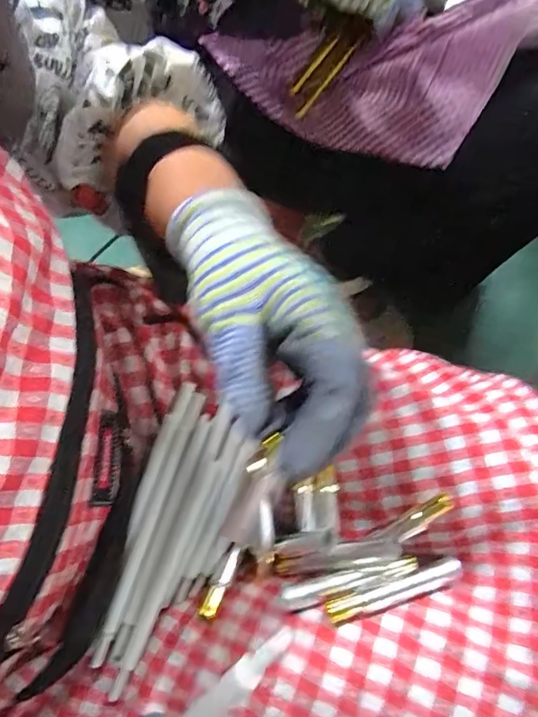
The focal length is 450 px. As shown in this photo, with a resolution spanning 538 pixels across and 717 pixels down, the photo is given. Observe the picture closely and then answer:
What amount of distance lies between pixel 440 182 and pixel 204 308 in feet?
1.14

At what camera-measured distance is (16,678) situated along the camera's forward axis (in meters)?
0.25

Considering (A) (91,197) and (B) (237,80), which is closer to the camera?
(A) (91,197)

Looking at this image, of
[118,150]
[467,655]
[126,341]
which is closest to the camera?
[467,655]

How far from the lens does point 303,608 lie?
0.927ft

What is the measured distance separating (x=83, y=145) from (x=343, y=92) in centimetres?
25.2

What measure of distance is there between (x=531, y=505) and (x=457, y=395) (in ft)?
0.27

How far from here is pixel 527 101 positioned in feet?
1.30

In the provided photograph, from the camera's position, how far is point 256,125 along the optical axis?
1.603ft

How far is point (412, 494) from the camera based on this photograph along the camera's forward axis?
0.944ft

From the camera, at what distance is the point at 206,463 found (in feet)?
1.00

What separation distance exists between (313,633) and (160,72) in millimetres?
353

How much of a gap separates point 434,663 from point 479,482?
0.11 metres

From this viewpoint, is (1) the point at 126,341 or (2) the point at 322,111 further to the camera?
(2) the point at 322,111

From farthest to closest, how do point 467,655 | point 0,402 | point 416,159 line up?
point 416,159, point 467,655, point 0,402

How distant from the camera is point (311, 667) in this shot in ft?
0.85

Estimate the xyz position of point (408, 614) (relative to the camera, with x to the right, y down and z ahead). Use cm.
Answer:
(8.5, 15.6, 27.1)

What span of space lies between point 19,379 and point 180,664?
7.83 inches

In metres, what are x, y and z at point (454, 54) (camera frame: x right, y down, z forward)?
(0.145, -0.236, 0.358)

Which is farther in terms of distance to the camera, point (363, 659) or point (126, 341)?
point (126, 341)

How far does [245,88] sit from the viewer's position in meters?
0.45

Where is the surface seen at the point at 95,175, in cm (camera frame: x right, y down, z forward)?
(-11.2, -11.8, 30.0)

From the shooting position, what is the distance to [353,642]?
0.863 feet
